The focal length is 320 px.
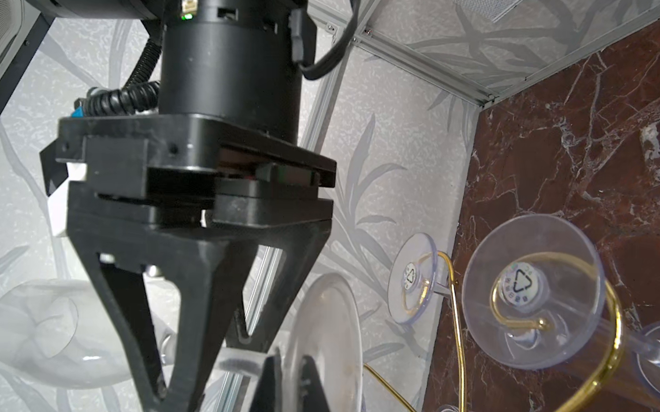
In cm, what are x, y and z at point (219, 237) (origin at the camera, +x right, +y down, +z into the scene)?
(-3.1, 0.8, 8.6)

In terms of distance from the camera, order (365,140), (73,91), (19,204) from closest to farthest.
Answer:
1. (19,204)
2. (73,91)
3. (365,140)

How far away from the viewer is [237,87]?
0.10 meters

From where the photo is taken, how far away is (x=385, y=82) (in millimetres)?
800

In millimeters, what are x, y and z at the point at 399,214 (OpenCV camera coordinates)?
(158, 17, 771)

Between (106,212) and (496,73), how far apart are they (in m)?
0.90

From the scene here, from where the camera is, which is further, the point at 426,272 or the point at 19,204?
the point at 19,204

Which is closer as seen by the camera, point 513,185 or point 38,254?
point 38,254

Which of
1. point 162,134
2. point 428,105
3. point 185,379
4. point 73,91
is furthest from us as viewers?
point 428,105

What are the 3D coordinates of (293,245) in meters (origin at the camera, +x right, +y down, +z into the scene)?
(-0.018, 0.017, 0.147)

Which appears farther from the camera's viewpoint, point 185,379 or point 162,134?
point 185,379

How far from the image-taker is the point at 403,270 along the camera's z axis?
286 mm

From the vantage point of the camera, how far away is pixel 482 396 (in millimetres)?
571

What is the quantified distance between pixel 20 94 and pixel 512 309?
0.79 m

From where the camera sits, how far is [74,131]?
8.9cm

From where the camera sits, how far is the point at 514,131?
27.65 inches

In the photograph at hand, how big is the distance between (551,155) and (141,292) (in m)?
0.68

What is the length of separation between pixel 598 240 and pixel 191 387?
572mm

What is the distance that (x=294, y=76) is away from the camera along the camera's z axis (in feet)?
0.38

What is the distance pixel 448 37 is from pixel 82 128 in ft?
2.62

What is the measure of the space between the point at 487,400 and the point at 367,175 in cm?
44.5

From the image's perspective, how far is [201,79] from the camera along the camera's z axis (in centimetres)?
10.0

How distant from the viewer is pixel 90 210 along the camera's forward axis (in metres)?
0.09
